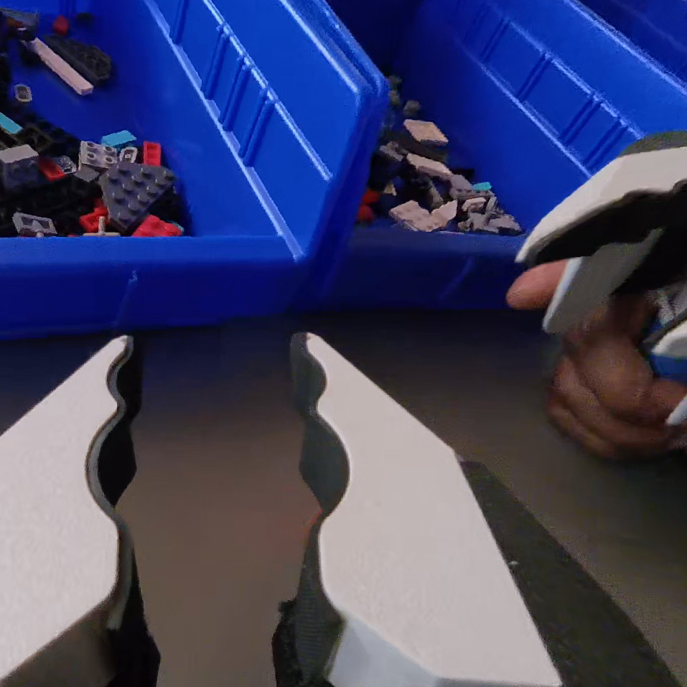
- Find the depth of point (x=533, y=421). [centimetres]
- ~28.9 cm
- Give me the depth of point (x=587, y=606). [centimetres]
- ~7.6 cm
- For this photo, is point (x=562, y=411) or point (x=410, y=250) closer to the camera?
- point (x=410, y=250)
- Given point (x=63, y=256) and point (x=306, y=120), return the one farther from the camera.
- point (x=306, y=120)
